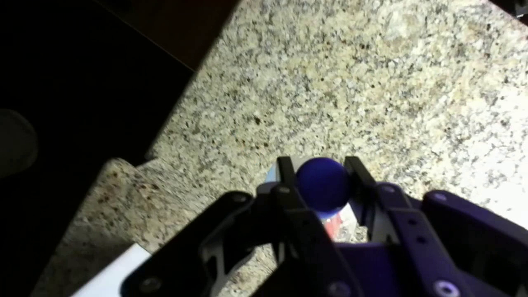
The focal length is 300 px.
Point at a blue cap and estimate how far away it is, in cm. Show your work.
Pixel: (321, 174)
Endpoints: (303, 164), (344, 205)
Size in pixels = √((344 − 303)² + (205 − 164)²) = 58 px
Actual size ≈ 2.9 cm
Distance = focal length × actual size ÷ size in pixels = 300 × 2.9 ÷ 58 = 15.0 cm
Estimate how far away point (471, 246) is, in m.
0.107
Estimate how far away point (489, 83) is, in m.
0.420
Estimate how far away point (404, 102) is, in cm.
44.4
